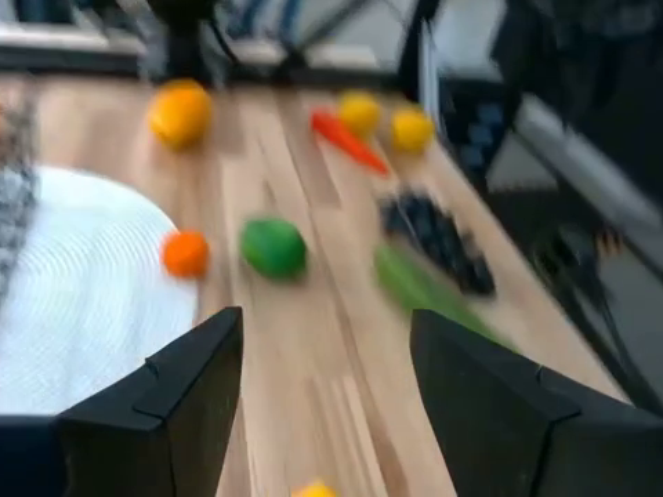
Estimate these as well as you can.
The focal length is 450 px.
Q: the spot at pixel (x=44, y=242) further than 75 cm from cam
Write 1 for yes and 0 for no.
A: 0
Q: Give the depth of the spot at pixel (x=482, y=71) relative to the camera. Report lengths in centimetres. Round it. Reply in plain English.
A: The spot at pixel (x=482, y=71) is at a depth of 81 cm.
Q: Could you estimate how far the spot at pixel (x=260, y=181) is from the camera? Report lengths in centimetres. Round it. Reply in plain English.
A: The distance between the lens and the spot at pixel (x=260, y=181) is 52 cm.
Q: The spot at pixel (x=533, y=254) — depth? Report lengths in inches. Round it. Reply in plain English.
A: The distance between the lens and the spot at pixel (x=533, y=254) is 20 in.
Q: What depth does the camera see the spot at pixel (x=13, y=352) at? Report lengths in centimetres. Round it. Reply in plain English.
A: The spot at pixel (x=13, y=352) has a depth from the camera of 31 cm.
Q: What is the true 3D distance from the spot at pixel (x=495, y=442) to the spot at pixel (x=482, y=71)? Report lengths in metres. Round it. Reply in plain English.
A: The vector from the spot at pixel (x=495, y=442) to the spot at pixel (x=482, y=71) has a length of 0.85 m.
